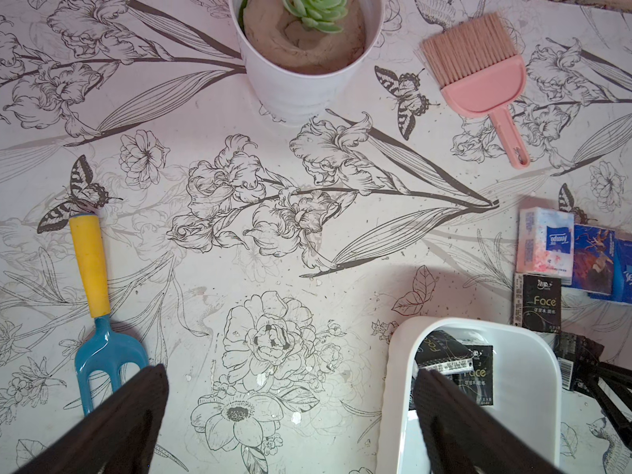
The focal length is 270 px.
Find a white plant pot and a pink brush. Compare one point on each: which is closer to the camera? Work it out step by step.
White plant pot: pixel (295, 96), depth ≈ 24.4 cm
Pink brush: pixel (474, 58), depth ≈ 35.3 cm
Depths: 24.4 < 35.3
Closer: white plant pot
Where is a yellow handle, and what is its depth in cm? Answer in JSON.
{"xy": [84, 224], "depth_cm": 27.8}
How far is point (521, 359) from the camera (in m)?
0.285
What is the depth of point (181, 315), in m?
0.299
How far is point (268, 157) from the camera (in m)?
0.323
